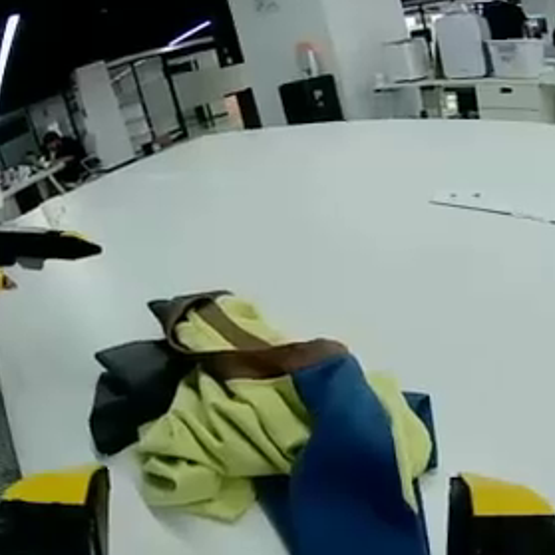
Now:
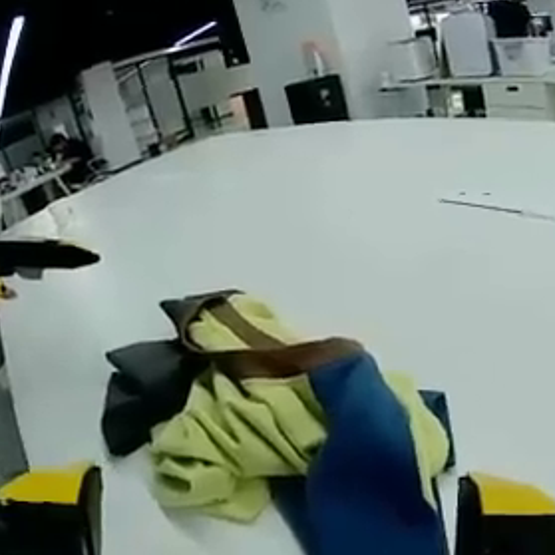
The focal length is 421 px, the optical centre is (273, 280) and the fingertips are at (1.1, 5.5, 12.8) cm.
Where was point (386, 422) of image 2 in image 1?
[367, 423]
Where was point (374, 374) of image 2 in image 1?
[358, 376]
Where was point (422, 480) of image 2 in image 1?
[403, 481]
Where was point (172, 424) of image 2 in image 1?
[158, 424]
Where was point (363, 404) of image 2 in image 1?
[345, 405]
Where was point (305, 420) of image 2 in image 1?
[288, 421]
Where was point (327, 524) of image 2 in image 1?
[309, 524]
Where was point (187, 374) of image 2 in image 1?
[174, 375]
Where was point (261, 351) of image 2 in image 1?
[247, 351]
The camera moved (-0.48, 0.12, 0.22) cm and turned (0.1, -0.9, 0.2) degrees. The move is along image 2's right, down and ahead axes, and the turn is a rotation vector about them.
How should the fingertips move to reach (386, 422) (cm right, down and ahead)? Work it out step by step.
Same point in image 1: (367, 423)
Lens distortion: too large to triangulate
Estimated depth ≈ 17.5 cm
Right of the camera ≈ 5.0 cm
Down from the camera ≈ 6.3 cm
Offset = (right, down, depth) − fingertips = (5.0, 6.3, 17.5) − (1.1, 5.5, 12.8) = (3.9, 0.8, 4.7) cm
Between the fingers? no
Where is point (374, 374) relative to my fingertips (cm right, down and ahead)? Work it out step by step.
Same point in image 1: (358, 376)
Lens distortion: too large to triangulate
Estimated depth ≈ 20.4 cm
Right of the camera ≈ 5.1 cm
Down from the camera ≈ 4.7 cm
Offset = (right, down, depth) − fingertips = (5.1, 4.7, 20.4) − (1.1, 5.5, 12.8) = (4.0, -0.8, 7.6) cm
Between the fingers? no
